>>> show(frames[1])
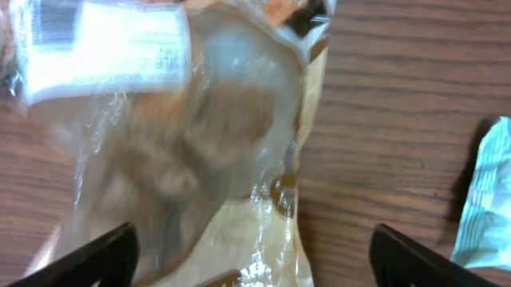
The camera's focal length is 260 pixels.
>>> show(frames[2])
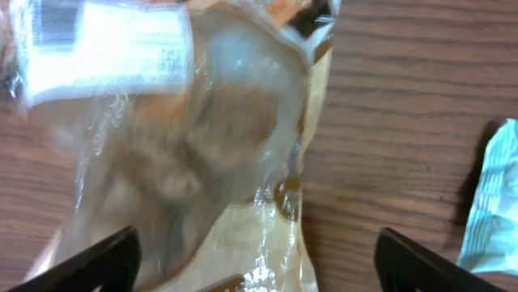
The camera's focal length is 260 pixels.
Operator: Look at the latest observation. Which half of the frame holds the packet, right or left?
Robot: Right.
